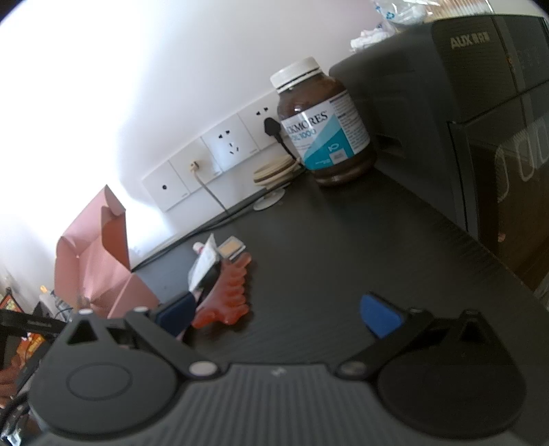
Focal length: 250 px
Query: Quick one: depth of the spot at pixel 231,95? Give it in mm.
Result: 432 mm
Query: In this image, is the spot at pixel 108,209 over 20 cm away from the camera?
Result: yes
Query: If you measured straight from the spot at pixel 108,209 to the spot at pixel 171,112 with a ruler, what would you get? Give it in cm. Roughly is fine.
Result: 25 cm
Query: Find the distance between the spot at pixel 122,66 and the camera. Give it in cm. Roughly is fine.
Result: 38 cm
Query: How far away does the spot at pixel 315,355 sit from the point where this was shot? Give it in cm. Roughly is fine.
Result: 15 cm
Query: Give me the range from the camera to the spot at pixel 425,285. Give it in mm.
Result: 142 mm
